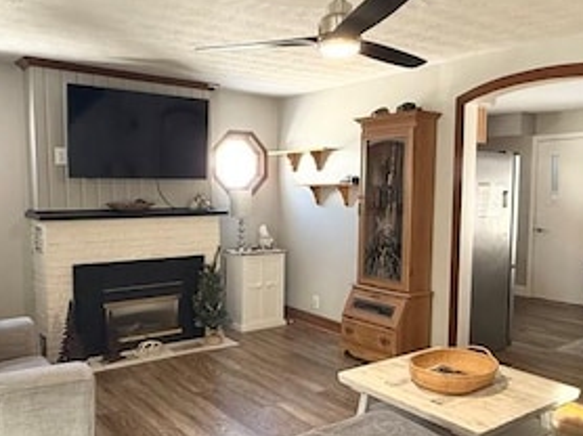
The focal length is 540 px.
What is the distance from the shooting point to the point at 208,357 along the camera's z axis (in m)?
4.31

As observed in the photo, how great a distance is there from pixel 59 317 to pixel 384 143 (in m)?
2.84

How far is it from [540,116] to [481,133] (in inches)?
115

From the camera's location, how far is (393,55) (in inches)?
98.9

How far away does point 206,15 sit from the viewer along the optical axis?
9.74 feet

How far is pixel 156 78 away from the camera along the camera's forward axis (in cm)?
460

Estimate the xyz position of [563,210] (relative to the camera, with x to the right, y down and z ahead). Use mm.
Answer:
(3160, -67, 6454)

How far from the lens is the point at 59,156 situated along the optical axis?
4191 mm

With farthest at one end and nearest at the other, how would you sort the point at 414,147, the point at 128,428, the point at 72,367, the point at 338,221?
1. the point at 338,221
2. the point at 414,147
3. the point at 128,428
4. the point at 72,367

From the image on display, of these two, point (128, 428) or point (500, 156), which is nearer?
point (128, 428)

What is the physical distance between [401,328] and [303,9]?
7.86 feet

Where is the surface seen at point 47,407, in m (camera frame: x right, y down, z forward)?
(-0.99, 0.77, 2.14)

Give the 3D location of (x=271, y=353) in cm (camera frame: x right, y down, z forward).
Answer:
(-17, 113, 445)

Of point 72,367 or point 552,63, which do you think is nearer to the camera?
point 72,367

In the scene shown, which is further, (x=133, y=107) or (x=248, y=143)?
(x=248, y=143)

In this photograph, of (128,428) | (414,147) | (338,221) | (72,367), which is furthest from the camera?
(338,221)

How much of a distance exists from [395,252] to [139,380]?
215 centimetres

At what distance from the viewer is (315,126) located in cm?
533

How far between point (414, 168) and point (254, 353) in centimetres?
195

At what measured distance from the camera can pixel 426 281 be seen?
4.26m

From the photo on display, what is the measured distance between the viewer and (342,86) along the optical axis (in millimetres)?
5054

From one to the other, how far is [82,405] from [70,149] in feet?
8.16

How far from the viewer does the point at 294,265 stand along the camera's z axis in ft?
18.4
